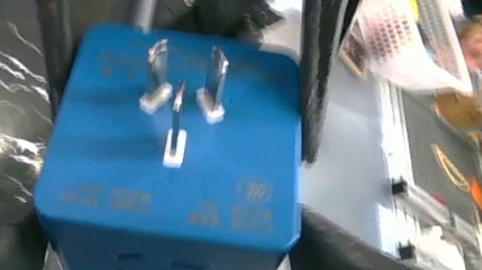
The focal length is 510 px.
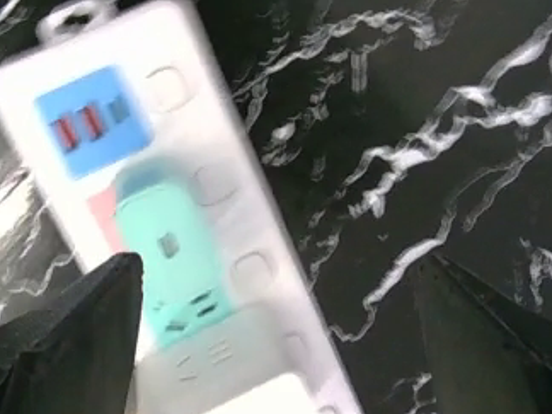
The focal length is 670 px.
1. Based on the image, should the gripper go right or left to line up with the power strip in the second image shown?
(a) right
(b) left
b
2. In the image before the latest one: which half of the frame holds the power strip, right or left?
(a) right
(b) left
b
